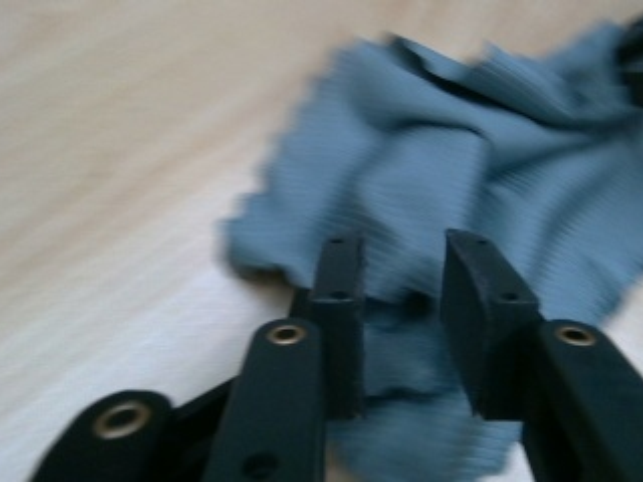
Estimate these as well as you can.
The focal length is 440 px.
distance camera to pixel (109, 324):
144 millimeters
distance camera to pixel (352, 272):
86 millimeters
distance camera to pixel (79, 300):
147 millimeters
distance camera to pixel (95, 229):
160 millimeters
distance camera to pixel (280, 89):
198 millimeters
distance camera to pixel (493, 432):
107 millimeters
